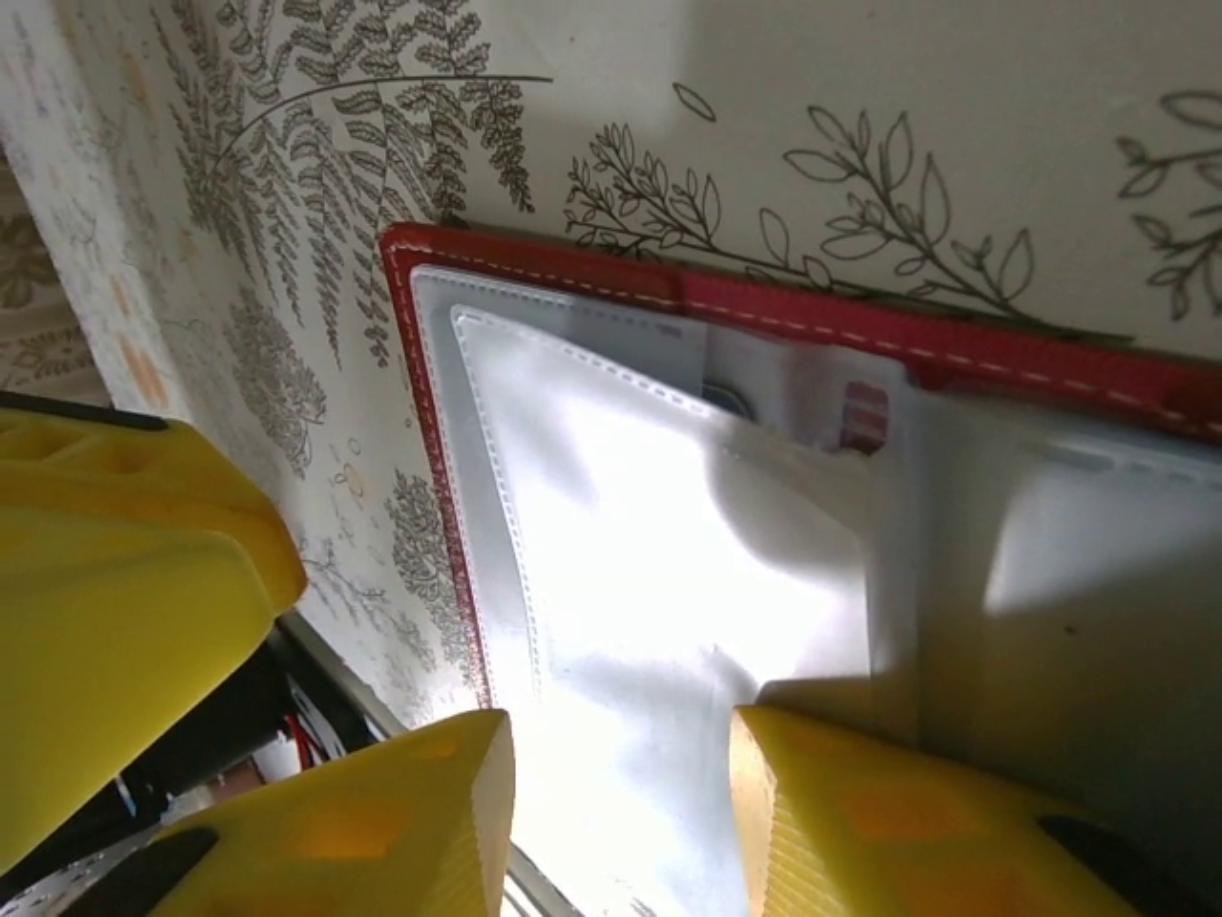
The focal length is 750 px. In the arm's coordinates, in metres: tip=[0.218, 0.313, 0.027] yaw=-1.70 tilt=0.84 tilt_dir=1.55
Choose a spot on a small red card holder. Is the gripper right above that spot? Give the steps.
Small red card holder: at (1159, 392)
Going straight down, the gripper lands at: (700, 685)
Error right in the image ≈ 0.037 m
Error up in the image ≈ 0.055 m
Image right, in the arm's axes = (cos(yaw), sin(yaw)) = (cos(-1.70), sin(-1.70)) = (-0.129, -0.992)
Image up, in the arm's axes = (-sin(yaw), cos(yaw)) = (0.992, -0.129)
Move = error right · image right + error up · image up = 0.037 · (-0.129, -0.992) + 0.055 · (0.992, -0.129) = (0.050, -0.044) m
New position = tip + move = (0.218, 0.313) + (0.050, -0.044) = (0.268, 0.269) m
Distance to move = √(0.050² + (-0.044)²) = 0.067 m
Lined up (within 0.02 m)? 0.067 ≥ 0.02, so no
